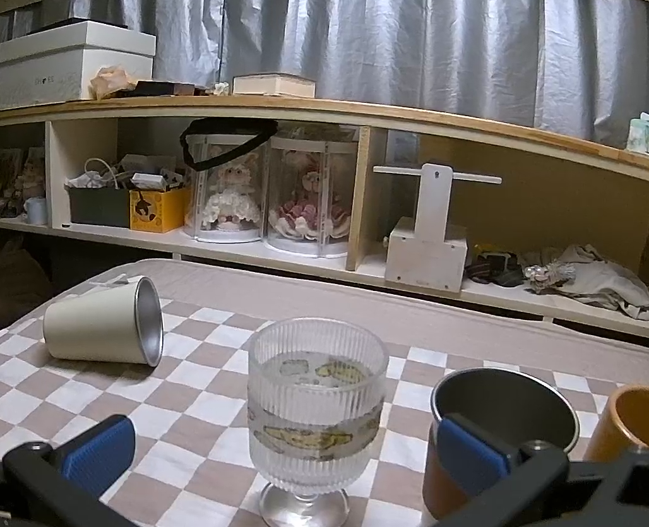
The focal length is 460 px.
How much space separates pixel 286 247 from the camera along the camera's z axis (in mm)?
877

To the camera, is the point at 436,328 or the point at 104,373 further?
the point at 436,328

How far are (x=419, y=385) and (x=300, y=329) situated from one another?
19.9 centimetres

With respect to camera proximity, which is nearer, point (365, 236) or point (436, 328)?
point (436, 328)

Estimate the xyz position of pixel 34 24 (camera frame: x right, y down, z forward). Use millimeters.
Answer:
(-919, -808, 1172)

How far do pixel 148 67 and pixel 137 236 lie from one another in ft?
1.47

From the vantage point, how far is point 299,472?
22.0 cm

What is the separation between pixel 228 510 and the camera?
26.4 cm

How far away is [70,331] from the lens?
37.6 centimetres

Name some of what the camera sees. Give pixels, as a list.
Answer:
- brown sleeve (501,432)
- ribbed stemmed glass (316,420)

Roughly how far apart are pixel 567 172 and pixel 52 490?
1.02m

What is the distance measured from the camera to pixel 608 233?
0.89 metres

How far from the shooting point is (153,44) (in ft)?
3.36

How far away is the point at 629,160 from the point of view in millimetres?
627

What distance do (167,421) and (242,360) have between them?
0.11 m

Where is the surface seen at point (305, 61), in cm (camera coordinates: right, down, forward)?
(-3.6, -46.5, 101.0)

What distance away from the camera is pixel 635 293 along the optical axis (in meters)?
0.74

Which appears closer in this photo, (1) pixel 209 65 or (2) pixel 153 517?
(2) pixel 153 517
